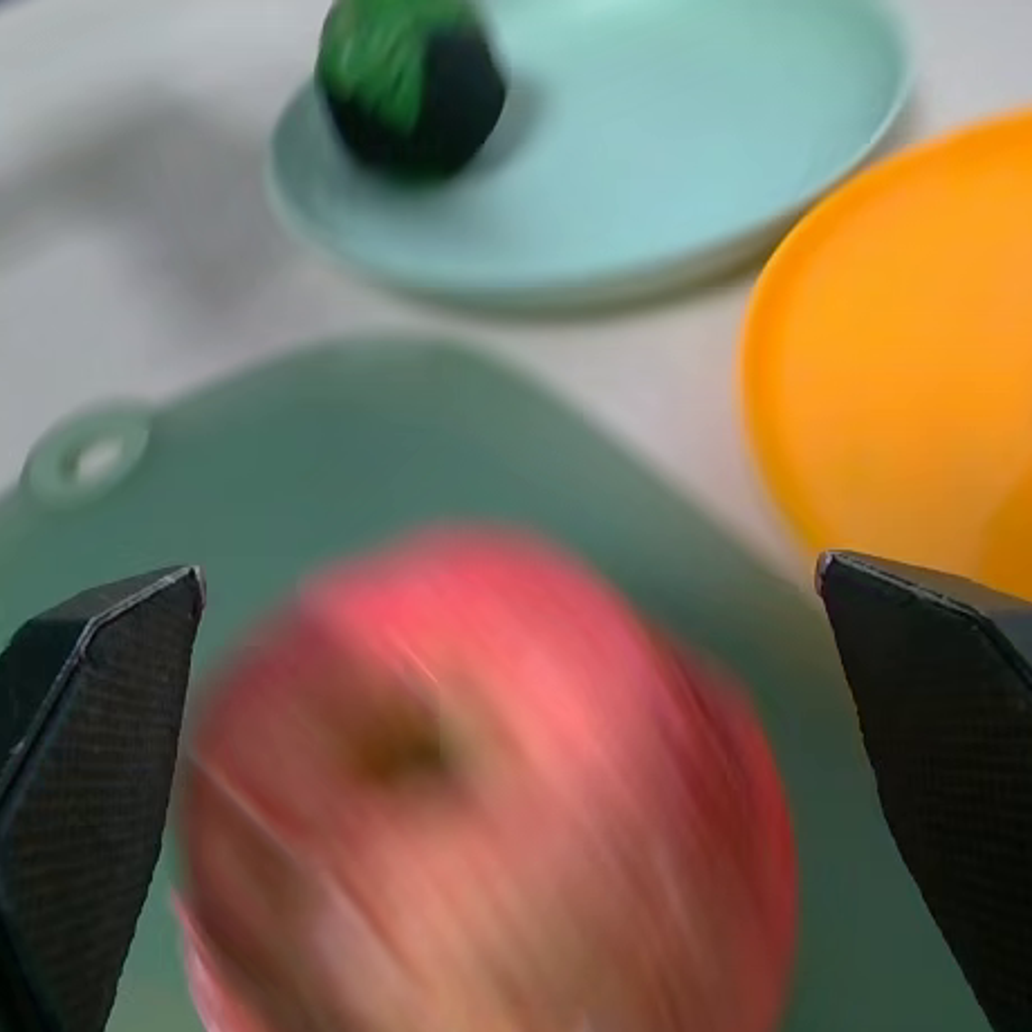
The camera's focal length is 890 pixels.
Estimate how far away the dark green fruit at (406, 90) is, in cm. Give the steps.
Actual span ≈ 5.8 cm
Endpoints: (321, 90), (505, 90)
Apparent span = 505 − 321 = 184 px
Depth = focal length × actual span ÷ apparent span = 890 × 5.8 ÷ 184 = 28.1 cm
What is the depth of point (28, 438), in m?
0.26
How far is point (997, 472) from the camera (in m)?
0.19
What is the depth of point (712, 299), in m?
0.24
